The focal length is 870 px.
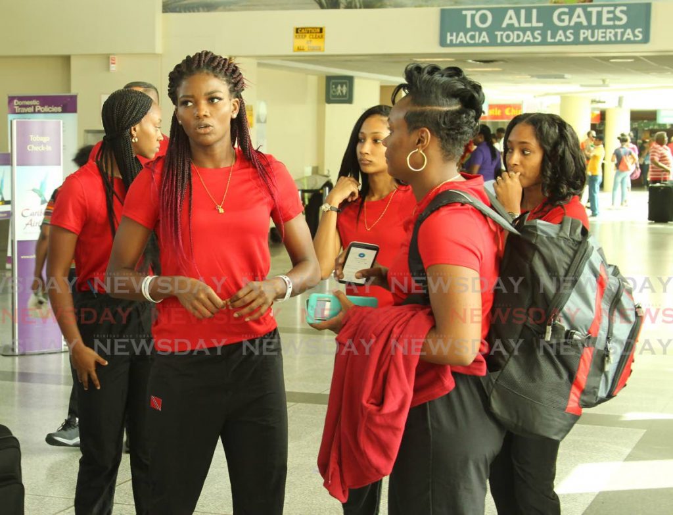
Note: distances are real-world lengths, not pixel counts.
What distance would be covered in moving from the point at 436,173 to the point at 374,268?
499 mm

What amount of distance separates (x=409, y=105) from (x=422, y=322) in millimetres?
517

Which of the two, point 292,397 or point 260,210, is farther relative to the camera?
point 292,397

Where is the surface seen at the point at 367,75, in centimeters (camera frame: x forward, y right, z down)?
(1802, 65, -376)

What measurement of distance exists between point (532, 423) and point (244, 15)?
415 inches

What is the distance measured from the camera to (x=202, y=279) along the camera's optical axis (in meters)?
2.34

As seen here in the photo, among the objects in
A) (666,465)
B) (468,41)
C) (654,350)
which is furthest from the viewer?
(468,41)

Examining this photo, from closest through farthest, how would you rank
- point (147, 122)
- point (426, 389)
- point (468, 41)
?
point (426, 389)
point (147, 122)
point (468, 41)

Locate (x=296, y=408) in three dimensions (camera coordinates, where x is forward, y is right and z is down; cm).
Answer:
(520, -24, 90)

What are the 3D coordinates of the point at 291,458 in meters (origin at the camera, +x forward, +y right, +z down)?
(4.34, -0.22, 1.00)

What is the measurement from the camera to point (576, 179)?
2.98 metres

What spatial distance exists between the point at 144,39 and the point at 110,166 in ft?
31.0

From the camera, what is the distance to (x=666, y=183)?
1848cm

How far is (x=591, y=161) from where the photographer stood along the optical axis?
68.1ft

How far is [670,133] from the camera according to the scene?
40531mm

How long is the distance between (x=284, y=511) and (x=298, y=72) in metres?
13.9

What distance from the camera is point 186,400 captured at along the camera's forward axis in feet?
7.77

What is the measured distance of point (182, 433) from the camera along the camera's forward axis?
2.37 m

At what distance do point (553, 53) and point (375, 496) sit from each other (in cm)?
905

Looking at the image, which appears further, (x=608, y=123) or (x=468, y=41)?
(x=608, y=123)

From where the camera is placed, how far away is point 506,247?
2100 mm

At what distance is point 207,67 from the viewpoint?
2.42m

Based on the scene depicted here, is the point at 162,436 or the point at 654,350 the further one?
the point at 654,350
